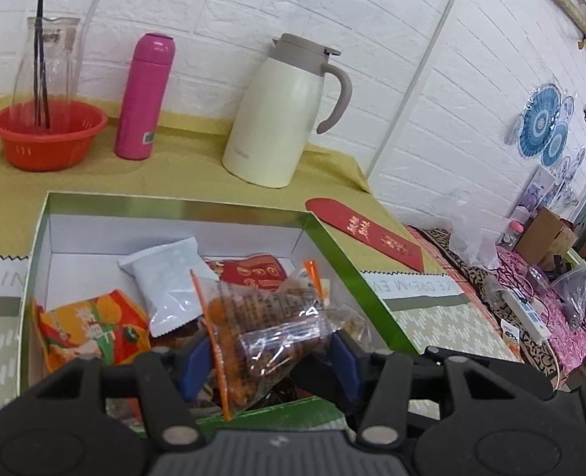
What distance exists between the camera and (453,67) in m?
0.710

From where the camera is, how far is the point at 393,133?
768 mm

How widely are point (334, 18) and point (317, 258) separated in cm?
48.3

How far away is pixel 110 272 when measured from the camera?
0.936 ft

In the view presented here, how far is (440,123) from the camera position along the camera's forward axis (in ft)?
2.655

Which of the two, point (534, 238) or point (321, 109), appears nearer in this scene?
point (321, 109)

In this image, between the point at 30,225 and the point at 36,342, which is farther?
the point at 30,225

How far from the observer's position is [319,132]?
1.781 feet

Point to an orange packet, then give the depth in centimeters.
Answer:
[94,328], 19.8 centimeters

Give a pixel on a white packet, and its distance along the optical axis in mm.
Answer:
(171,283), 257 mm

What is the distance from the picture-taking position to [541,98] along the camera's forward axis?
905 millimetres

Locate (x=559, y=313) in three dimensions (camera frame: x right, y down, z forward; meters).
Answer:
(1.018, 0.272, 0.976)

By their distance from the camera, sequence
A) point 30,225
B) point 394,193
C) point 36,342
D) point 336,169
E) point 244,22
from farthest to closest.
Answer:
point 394,193 → point 336,169 → point 244,22 → point 30,225 → point 36,342

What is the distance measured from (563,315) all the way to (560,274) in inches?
8.48

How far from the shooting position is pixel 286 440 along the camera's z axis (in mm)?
56

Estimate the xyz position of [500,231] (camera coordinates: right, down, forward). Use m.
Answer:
(0.916, -0.038, 1.299)

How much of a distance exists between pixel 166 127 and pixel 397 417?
60.2cm

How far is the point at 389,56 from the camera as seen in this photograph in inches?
25.34

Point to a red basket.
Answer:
[48, 133]

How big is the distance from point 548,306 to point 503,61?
0.842 meters
